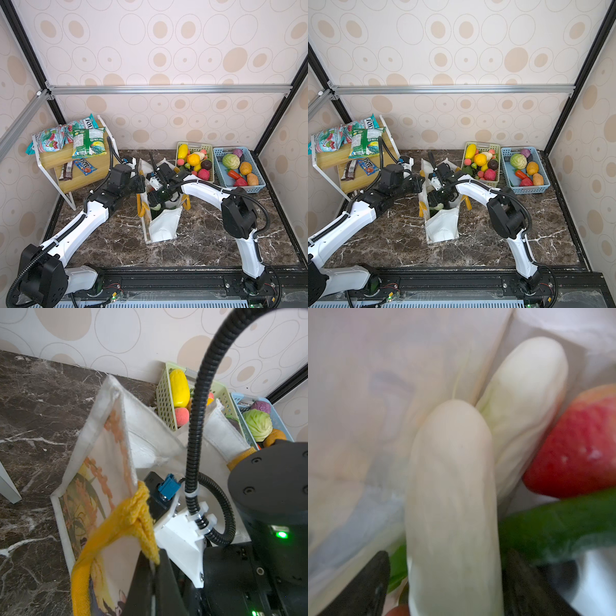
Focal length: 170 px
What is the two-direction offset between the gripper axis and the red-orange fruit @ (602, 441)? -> Shift 7.0 cm to the right and 6.0 cm up.
